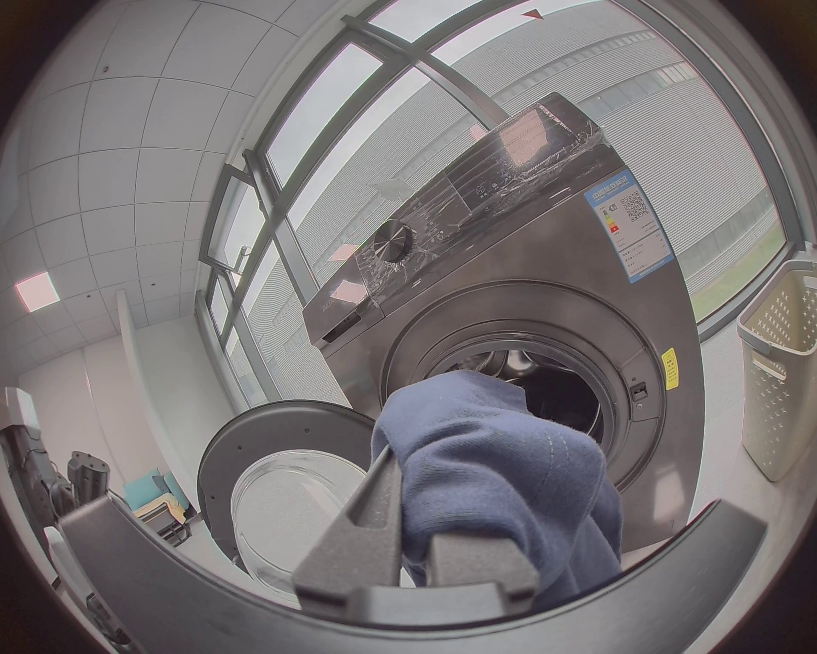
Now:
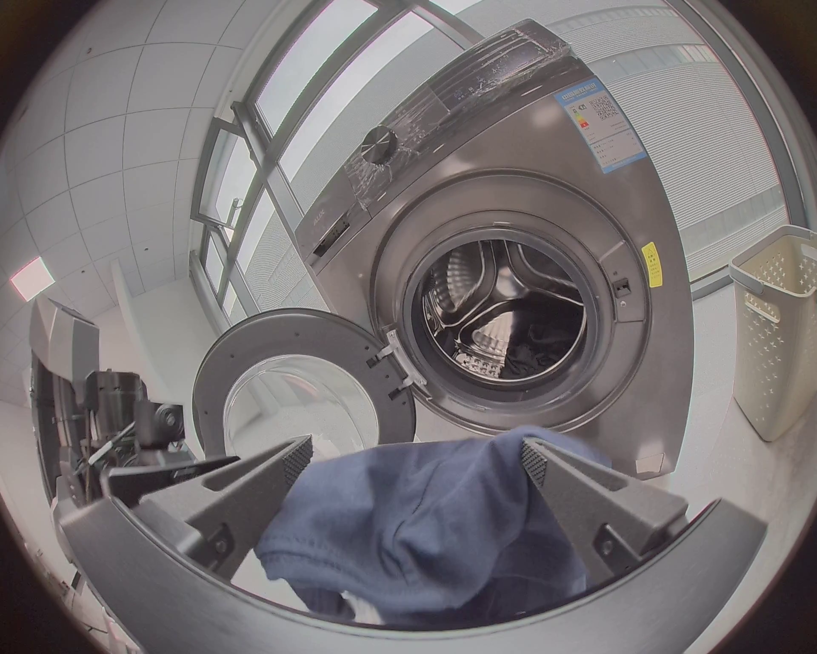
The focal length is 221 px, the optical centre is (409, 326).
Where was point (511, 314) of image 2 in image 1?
[523, 390]
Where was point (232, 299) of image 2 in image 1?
[234, 341]
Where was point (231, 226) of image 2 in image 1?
[238, 272]
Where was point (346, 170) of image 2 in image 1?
[357, 261]
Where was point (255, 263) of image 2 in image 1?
[259, 305]
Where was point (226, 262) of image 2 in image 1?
[231, 307]
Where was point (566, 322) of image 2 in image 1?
[580, 404]
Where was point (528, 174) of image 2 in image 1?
[552, 285]
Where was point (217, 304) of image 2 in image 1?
[220, 346]
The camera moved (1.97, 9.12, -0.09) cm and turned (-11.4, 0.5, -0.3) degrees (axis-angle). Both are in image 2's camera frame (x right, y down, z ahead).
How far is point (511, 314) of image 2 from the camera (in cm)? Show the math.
Match in image 1: (523, 390)
Lens distortion: too large to triangulate
Depth ≈ 58.0 cm
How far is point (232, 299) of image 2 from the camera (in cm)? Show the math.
Match in image 1: (234, 341)
Lens distortion: too large to triangulate
Depth ≈ 243.0 cm
